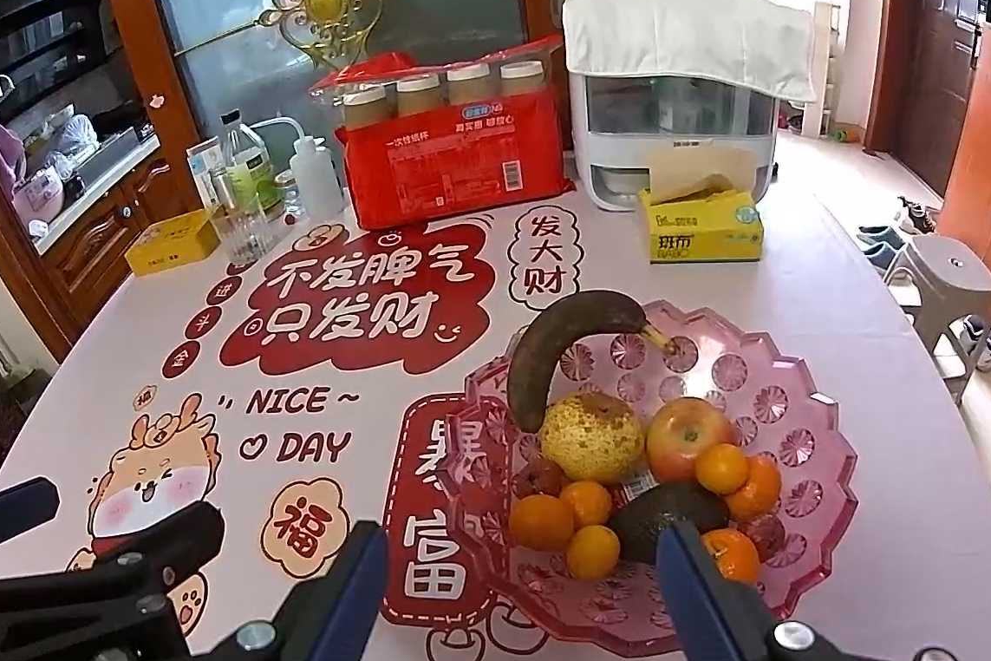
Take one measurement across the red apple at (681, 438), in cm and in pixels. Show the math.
Physical span: about 6.4 cm
Edge pixels: (649, 469), (716, 406)
Span in pixels = sqrt((716 - 649)^2 + (469 - 406)^2) = 92 px
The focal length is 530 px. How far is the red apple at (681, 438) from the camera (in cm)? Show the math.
Depth = focal length * physical span / span in pixels = 530 * 6.4 / 92 = 36.9 cm
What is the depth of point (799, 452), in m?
0.34
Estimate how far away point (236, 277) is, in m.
0.67
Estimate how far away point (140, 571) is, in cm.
10.0
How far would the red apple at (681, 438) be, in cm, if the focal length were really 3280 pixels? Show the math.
Depth = focal length * physical span / span in pixels = 3280 * 6.4 / 92 = 228.2 cm
